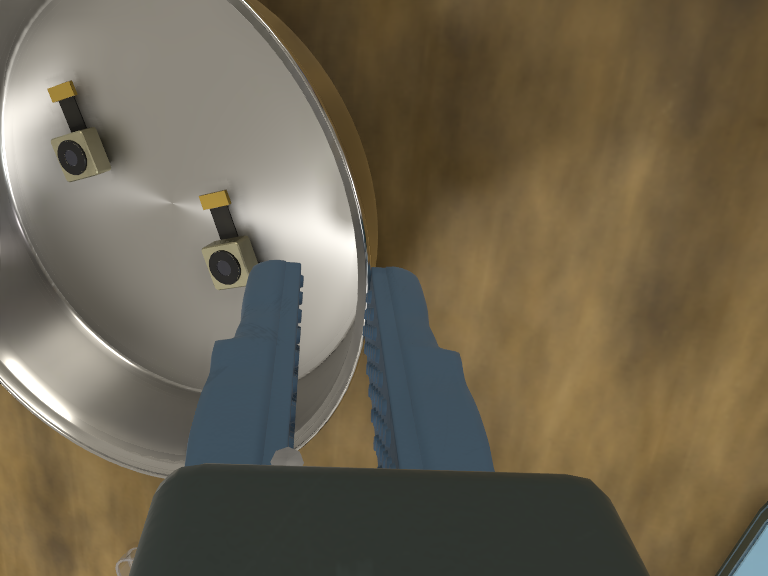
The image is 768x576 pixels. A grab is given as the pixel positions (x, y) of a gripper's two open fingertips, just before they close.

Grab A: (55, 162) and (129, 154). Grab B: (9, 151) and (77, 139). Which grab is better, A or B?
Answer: A

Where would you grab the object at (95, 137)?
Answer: [[46, 165], [134, 139]]

